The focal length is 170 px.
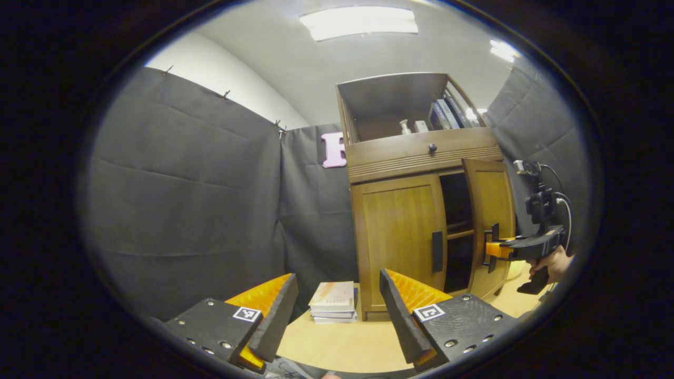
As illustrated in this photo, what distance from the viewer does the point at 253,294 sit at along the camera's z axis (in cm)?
8.5

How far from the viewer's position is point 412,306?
0.071 m

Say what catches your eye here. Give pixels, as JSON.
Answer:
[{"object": "table", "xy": [342, 345]}, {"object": "wooden shoe cabinet", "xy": [421, 158]}, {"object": "dark vertical handle", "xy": [437, 252]}, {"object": "top shelf", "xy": [436, 116]}]
